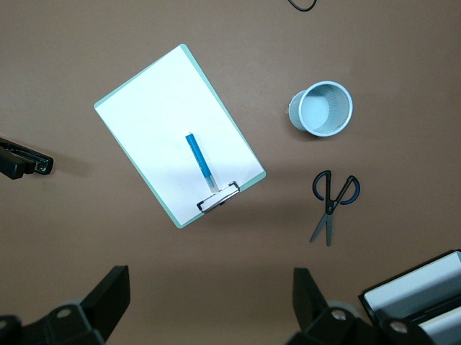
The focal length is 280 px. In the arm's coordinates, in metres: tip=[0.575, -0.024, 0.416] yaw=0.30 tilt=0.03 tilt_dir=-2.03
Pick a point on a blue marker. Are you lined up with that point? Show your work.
Blue marker: at (194, 146)
Spot straight below the gripper: (229, 175)
Offset right in the picture ≈ -0.066 m
Offset up in the picture ≈ 0.059 m
Picture right, in the arm's axes = (cos(yaw), sin(yaw)) = (cos(0.30), sin(0.30)) = (0.955, 0.296)
Picture up, in the arm's axes = (-sin(yaw), cos(yaw)) = (-0.296, 0.955)
Move = offset right × picture right + offset up × picture up = -0.066 × (0.955, 0.296) + 0.059 × (-0.296, 0.955) = (-0.080, 0.037) m
Target = tip + move = (0.575, -0.024) + (-0.080, 0.037) = (0.495, 0.013) m
Length of the move = √((-0.080)² + 0.037²) = 0.088 m
Lined up (within 0.02 m)? 0.088 ≥ 0.02, so no
